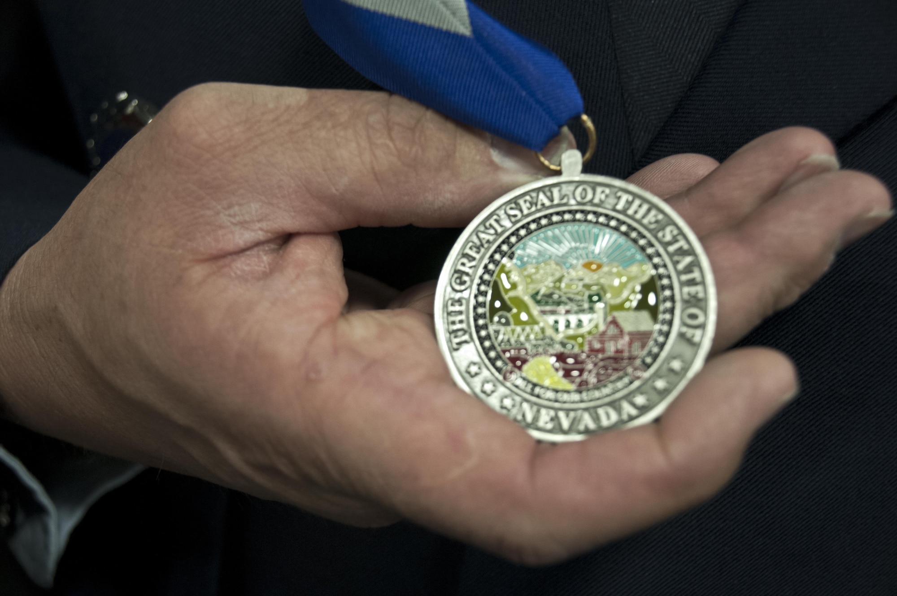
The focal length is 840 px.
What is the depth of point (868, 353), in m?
0.170
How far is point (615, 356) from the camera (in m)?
0.149
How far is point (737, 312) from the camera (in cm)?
14.4
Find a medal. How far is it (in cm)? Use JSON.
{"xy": [575, 306], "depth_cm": 15.3}
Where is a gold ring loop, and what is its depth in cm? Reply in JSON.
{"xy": [587, 151], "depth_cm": 15.9}
